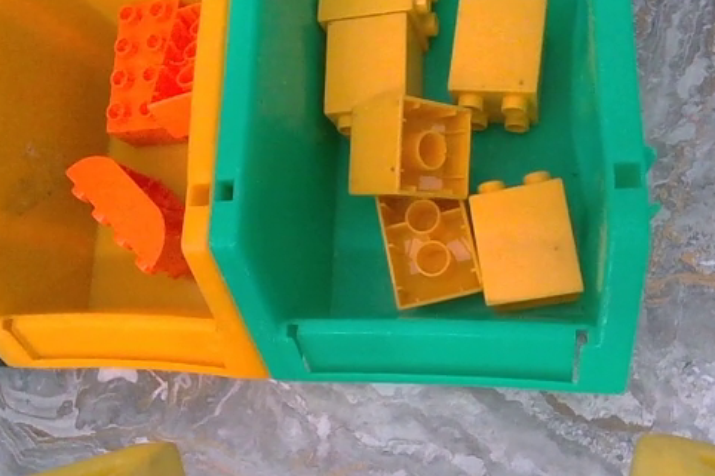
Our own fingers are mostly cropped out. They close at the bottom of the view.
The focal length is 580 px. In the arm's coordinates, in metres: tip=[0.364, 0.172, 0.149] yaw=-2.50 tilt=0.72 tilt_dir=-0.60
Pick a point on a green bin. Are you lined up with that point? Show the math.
Green bin: at (298, 251)
Going straight down, the gripper lands at: (503, 419)
Offset right in the picture ≈ -0.064 m
Offset up in the picture ≈ 0.060 m
Picture right, in the arm's axes = (cos(yaw), sin(yaw)) = (cos(-2.50), sin(-2.50)) = (-0.801, -0.598)
Picture up, in the arm's axes = (-sin(yaw), cos(yaw)) = (0.598, -0.801)
Move = offset right · picture right + offset up · picture up = -0.064 · (-0.801, -0.598) + 0.060 · (0.598, -0.801) = (0.087, -0.010) m
Goal = tip + move = (0.364, 0.172) + (0.087, -0.010) = (0.451, 0.162) m
Length of the move = √(0.087² + (-0.010)²) = 0.088 m
Lined up (within 0.02 m)? 0.088 ≥ 0.02, so no
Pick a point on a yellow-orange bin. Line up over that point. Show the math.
Yellow-orange bin: at (37, 278)
Going straight down, the gripper lands at: (503, 419)
Offset right in the picture ≈ -0.185 m
Offset up in the picture ≈ 0.060 m
Picture right, in the arm's axes = (cos(yaw), sin(yaw)) = (cos(-2.50), sin(-2.50)) = (-0.801, -0.598)
Picture up, in the arm's axes = (-sin(yaw), cos(yaw)) = (0.598, -0.801)
Move = offset right · picture right + offset up · picture up = -0.185 · (-0.801, -0.598) + 0.060 · (0.598, -0.801) = (0.184, 0.063) m
Goal = tip + move = (0.364, 0.172) + (0.184, 0.063) = (0.548, 0.235) m
Length of the move = √(0.184² + 0.063²) = 0.194 m
Already lined up (within 0.02 m)? 0.194 ≥ 0.02, so no
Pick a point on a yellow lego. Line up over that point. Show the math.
Yellow lego: at (499, 25)
Going straight down, the gripper lands at: (503, 419)
Offset right in the picture ≈ 0.012 m
Offset up in the picture ≈ 0.137 m
Picture right, in the arm's axes = (cos(yaw), sin(yaw)) = (cos(-2.50), sin(-2.50)) = (-0.801, -0.598)
Picture up, in the arm's axes = (-sin(yaw), cos(yaw)) = (0.598, -0.801)
Move = offset right · picture right + offset up · picture up = 0.012 · (-0.801, -0.598) + 0.137 · (0.598, -0.801) = (0.072, -0.117) m
Goal = tip + move = (0.364, 0.172) + (0.072, -0.117) = (0.436, 0.055) m
Length of the move = √(0.072² + (-0.117)²) = 0.137 m
Already lined up (within 0.02 m)? 0.137 ≥ 0.02, so no
